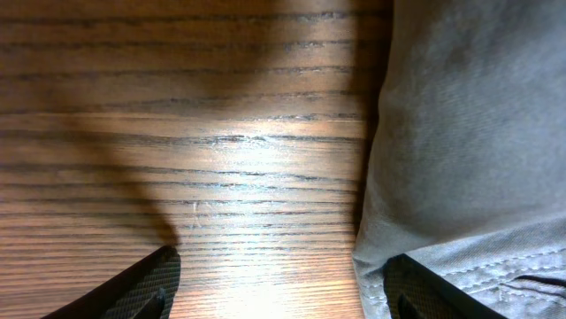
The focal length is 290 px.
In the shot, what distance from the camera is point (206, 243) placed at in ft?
0.33

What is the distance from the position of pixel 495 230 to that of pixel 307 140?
7.3 cm

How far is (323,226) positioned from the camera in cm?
10.3

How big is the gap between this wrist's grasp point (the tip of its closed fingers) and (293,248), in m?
0.01

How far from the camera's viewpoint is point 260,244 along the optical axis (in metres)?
0.10

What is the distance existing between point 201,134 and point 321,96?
1.24 inches

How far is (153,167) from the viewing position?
77mm

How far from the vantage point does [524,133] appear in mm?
69

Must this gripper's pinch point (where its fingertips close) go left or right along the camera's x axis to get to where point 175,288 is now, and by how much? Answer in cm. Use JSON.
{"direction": "left", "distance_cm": 3.5}

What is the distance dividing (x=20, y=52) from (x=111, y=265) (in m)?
0.07

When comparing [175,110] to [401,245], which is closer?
[175,110]

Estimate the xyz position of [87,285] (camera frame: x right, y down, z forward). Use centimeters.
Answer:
(-7.3, 4.7, 10.6)

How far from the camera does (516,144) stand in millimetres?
71

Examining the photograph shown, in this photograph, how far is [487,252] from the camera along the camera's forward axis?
0.356 ft

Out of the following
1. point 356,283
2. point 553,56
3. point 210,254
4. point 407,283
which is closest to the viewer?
point 553,56

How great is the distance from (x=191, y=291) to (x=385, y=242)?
0.08m

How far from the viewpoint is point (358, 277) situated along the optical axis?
0.12 m

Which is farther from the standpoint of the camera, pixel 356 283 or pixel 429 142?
pixel 356 283

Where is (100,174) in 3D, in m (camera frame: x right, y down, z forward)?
(-0.049, 0.004, 0.076)

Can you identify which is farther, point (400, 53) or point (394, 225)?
point (394, 225)

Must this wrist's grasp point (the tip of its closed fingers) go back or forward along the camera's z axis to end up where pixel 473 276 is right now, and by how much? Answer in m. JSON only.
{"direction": "forward", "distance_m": 0.022}

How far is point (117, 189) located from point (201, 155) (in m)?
0.03

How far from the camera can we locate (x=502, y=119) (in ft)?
0.22

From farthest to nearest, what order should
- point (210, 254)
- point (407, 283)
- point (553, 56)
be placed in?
point (210, 254) → point (407, 283) → point (553, 56)

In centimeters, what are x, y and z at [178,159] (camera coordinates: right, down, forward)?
(-2.8, 0.0, 7.6)

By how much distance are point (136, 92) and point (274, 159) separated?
3.8cm

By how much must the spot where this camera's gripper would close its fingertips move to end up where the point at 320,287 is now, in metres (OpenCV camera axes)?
(0.018, 0.024, 0.035)
